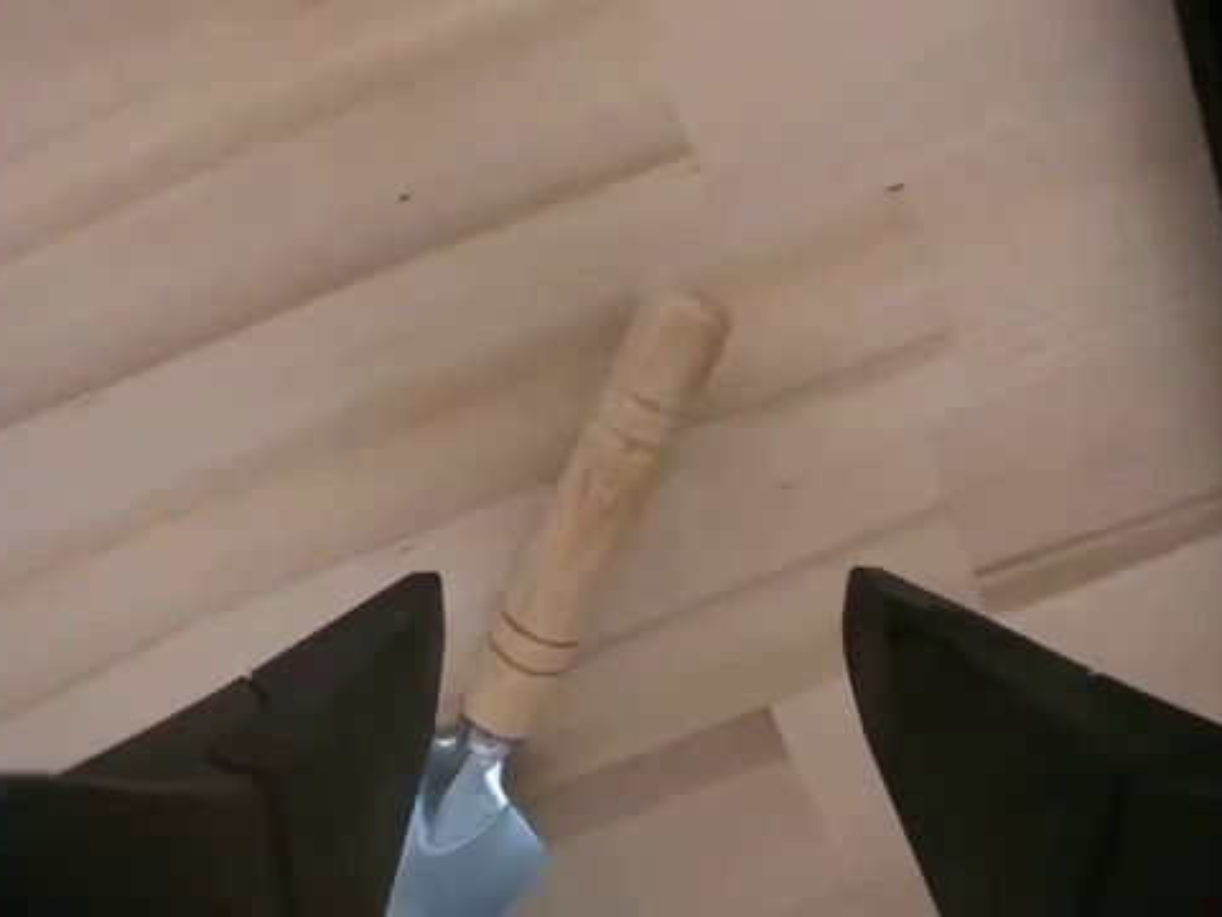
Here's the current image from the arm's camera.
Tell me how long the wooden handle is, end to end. My estimate is 9.4 cm.
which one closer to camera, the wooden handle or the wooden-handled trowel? The wooden handle is closer to the camera.
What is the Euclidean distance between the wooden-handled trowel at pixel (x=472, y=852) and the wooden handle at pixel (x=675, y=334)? I get 11.6 cm.
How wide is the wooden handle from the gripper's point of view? About 1.6 cm across.
